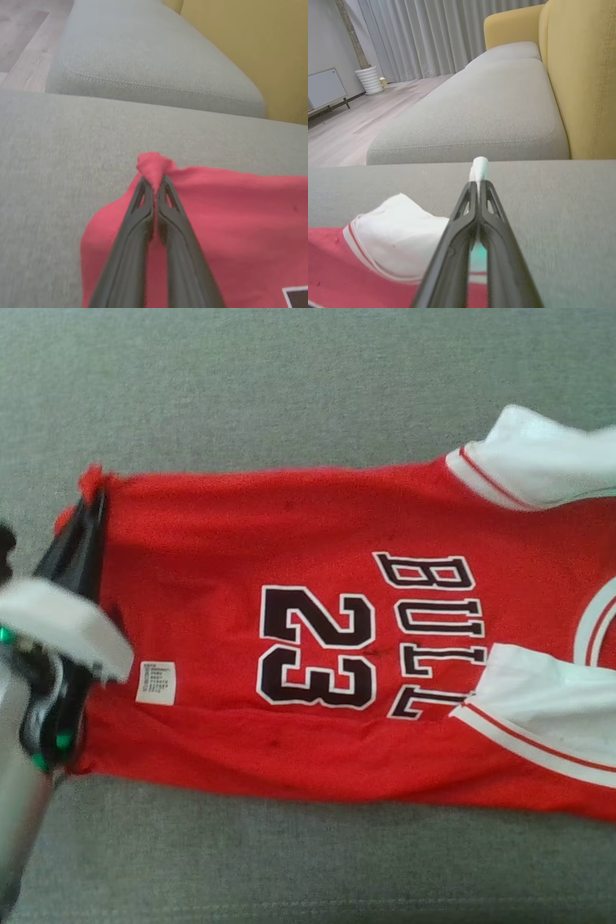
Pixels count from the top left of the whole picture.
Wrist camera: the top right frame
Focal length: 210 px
In this image, the depth of the garment seen at 399,230 is roughly 148 millimeters.
Seen from the camera, the spot at 388,90 lies at a depth of 3488 millimeters.
The spot at 590,192 appears at a camera distance of 233 millimeters.
From the lens, the spot at 378,160 is about 602 millimeters away.
The real-world distance between the spot at 590,192 and the garment seen at 399,230 is approximately 212 millimeters.
